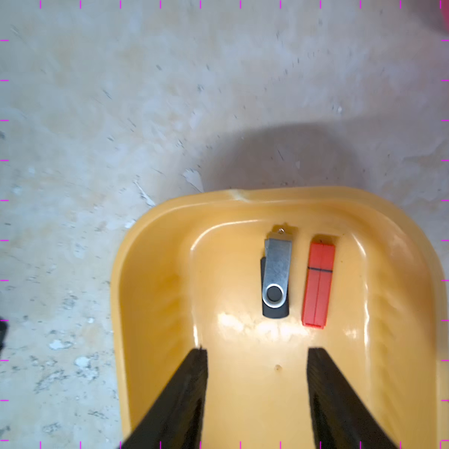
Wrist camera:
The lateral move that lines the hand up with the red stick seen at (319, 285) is 48mm right.
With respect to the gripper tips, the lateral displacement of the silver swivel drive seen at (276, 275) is 19mm right.
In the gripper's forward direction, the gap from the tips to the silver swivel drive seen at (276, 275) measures 75mm.
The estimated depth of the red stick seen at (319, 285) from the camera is 170mm.
